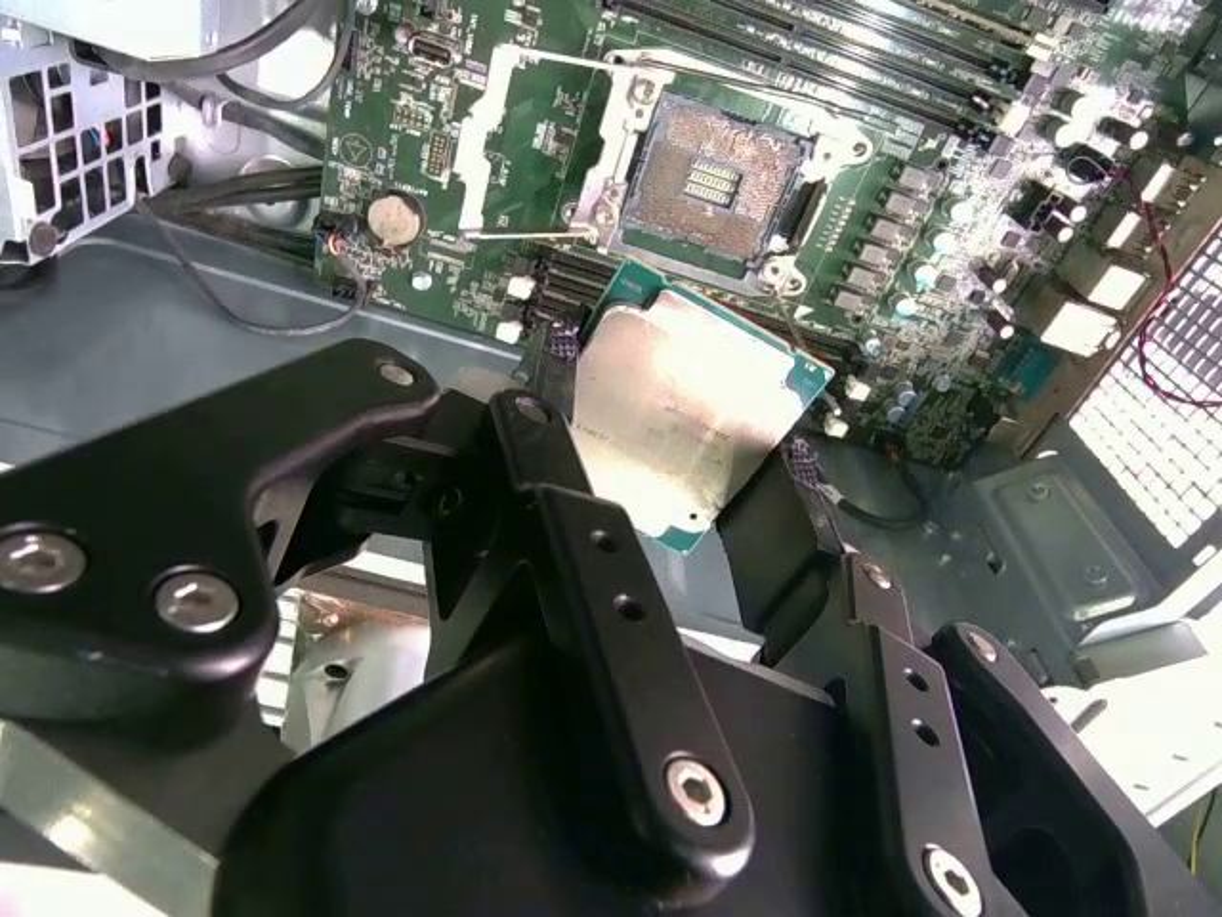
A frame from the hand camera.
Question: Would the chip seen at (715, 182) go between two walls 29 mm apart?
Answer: No

